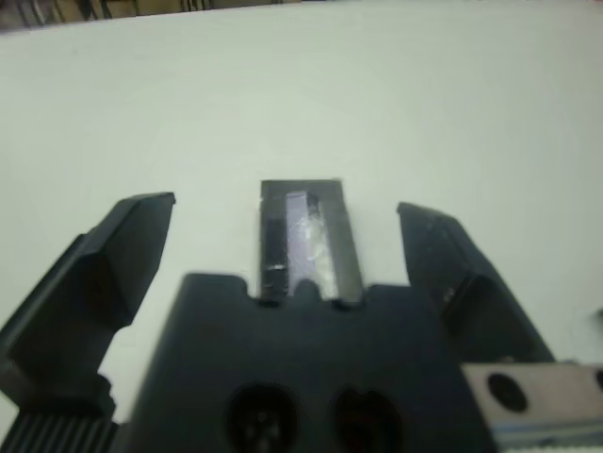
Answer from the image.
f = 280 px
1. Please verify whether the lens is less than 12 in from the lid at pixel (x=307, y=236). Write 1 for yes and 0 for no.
1
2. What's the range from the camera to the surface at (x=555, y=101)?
334 mm
